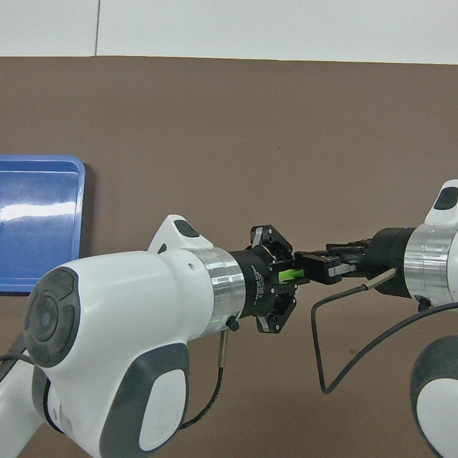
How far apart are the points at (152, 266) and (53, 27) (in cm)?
83.7
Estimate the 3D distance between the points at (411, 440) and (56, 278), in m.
0.748
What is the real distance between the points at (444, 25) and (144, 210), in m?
0.758
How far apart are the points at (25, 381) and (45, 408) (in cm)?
3.2
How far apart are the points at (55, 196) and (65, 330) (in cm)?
67.4
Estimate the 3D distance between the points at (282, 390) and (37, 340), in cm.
60.1
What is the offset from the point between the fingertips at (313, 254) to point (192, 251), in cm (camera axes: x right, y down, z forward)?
-13.0, -1.4, -17.9
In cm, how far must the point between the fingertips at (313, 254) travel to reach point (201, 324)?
23.8
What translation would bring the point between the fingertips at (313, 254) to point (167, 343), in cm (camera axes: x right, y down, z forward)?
-14.1, 6.0, -23.2
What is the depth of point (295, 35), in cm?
94.2
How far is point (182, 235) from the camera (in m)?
0.445
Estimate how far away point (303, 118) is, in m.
0.922
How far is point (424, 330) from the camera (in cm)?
85.2
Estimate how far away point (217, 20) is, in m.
0.945
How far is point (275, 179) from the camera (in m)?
0.898
